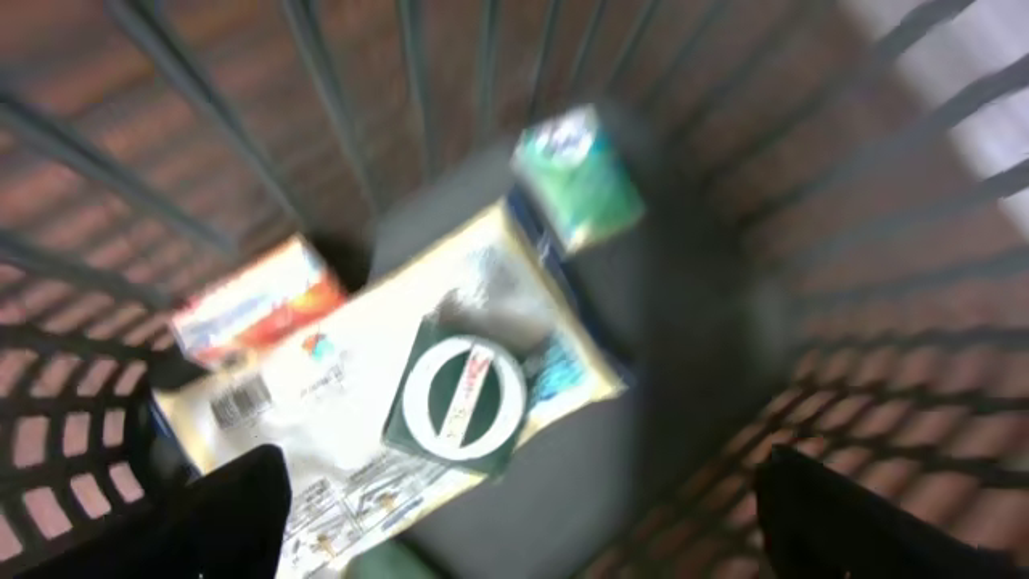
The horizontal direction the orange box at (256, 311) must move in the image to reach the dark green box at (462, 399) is right.
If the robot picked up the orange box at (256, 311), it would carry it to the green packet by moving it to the right in the frame.
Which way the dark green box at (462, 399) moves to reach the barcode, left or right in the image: left.
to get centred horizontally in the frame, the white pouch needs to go right.
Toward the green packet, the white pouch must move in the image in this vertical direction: up.
